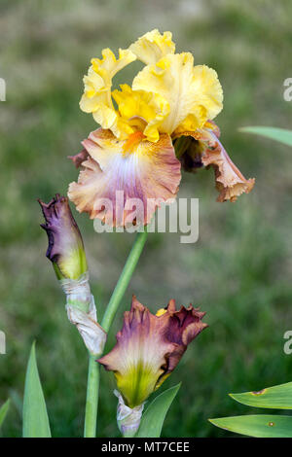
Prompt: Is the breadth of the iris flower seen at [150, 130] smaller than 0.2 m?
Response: Yes

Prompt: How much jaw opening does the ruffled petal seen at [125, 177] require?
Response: Roughly 0.076 m

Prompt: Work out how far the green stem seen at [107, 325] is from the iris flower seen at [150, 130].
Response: Roughly 0.134 m

